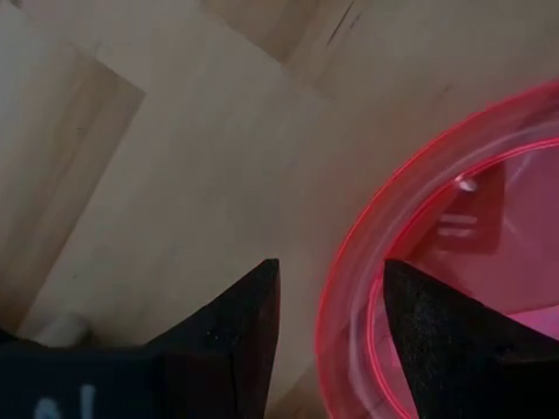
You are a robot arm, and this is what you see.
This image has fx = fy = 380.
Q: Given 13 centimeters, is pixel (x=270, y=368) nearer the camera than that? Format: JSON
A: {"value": true}
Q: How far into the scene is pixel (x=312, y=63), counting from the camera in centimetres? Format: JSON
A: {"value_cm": 10}
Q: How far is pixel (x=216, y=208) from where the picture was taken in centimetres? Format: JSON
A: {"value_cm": 12}
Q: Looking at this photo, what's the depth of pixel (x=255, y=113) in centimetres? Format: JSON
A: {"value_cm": 11}
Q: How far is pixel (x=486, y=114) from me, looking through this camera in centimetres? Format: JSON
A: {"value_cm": 10}
